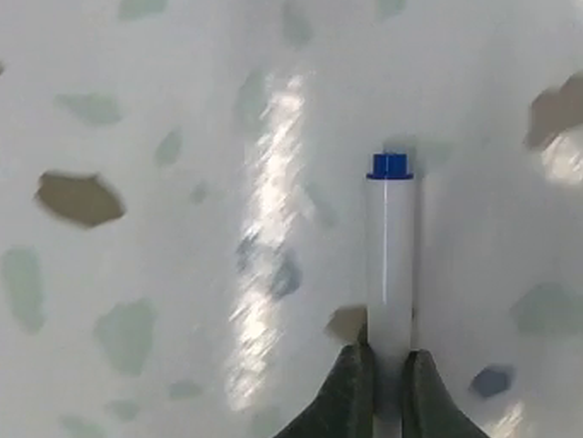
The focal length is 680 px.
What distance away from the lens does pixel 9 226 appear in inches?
6.56

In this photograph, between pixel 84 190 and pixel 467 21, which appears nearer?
pixel 467 21

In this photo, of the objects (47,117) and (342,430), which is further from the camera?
(47,117)

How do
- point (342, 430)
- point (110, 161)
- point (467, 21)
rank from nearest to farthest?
point (342, 430) < point (467, 21) < point (110, 161)

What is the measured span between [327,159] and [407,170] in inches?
0.68

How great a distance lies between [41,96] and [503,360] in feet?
0.384

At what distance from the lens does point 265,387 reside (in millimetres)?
159

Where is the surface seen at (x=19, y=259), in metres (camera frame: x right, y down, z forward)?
(-0.063, 0.010, 0.168)

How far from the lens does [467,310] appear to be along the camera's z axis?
0.144 m

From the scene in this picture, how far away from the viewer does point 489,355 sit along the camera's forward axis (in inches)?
5.70

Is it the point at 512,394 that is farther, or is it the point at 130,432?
the point at 130,432

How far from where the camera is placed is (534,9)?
0.130 meters

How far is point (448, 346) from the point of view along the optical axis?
0.481 feet

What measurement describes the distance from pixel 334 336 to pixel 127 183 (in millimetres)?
57

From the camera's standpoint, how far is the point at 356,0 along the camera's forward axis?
13.8 cm

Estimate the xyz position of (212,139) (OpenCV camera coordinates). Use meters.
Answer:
(-0.016, -0.017, 0.151)

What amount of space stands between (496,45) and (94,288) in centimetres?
10.5

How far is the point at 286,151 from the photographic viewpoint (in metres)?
0.147

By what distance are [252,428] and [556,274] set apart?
0.265 ft

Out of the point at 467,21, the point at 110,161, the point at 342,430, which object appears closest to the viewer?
the point at 342,430

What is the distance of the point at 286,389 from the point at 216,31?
0.080 m

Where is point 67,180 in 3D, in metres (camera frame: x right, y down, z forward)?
(-0.049, -0.008, 0.161)

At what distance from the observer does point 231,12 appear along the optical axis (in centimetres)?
14.5
